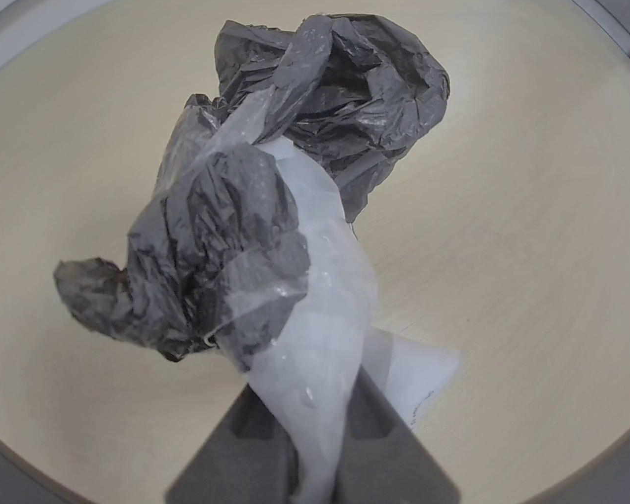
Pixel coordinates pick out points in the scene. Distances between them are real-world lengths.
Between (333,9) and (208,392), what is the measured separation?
1.239 ft

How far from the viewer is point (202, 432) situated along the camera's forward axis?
120 mm

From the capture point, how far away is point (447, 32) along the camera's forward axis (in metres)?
0.23

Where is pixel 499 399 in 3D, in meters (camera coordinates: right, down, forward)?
(0.121, 0.102, 0.140)

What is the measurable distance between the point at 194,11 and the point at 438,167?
12.52 inches

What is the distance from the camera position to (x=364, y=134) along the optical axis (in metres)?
0.07

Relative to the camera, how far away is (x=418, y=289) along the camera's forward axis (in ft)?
0.49

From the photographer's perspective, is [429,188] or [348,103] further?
[429,188]

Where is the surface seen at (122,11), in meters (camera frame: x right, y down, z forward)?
(-0.264, -0.311, 0.191)

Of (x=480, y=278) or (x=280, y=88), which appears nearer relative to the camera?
(x=280, y=88)

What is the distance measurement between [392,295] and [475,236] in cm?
7.7

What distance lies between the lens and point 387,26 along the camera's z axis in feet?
0.21

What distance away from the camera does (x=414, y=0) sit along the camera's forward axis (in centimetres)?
24.8

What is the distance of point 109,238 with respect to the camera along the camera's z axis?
0.447ft

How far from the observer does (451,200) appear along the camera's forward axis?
168mm

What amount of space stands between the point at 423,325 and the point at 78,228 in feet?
0.76

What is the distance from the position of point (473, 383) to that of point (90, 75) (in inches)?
16.53

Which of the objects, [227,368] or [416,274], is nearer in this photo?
[227,368]

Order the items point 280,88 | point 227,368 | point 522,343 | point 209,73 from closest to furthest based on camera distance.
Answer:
point 280,88 < point 227,368 < point 522,343 < point 209,73

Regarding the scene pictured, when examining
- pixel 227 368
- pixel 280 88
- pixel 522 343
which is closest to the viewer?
pixel 280 88

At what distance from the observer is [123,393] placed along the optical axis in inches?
4.64

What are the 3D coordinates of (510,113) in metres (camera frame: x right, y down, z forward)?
(0.210, -0.136, 0.204)

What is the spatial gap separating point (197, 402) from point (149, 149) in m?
0.17
